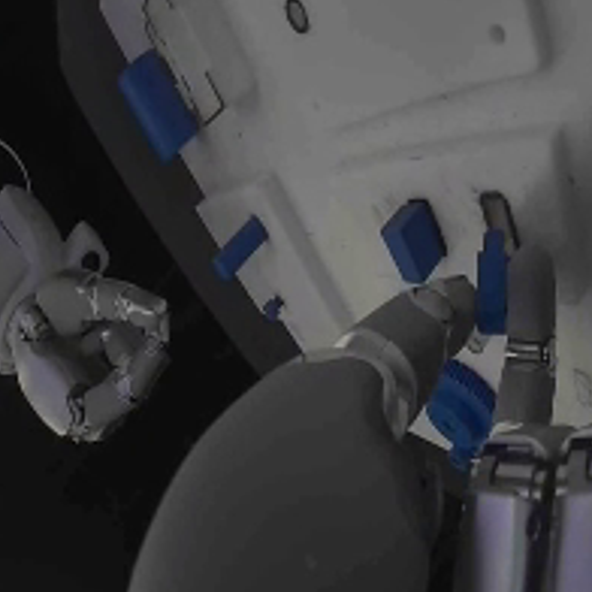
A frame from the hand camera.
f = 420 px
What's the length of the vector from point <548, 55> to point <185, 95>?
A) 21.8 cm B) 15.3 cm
A
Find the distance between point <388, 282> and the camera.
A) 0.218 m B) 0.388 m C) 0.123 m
A
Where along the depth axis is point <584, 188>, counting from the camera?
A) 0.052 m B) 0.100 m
B
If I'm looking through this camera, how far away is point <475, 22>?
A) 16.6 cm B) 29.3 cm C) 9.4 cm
C
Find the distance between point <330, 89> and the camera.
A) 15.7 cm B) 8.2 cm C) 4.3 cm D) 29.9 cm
A
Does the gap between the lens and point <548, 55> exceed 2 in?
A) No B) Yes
B
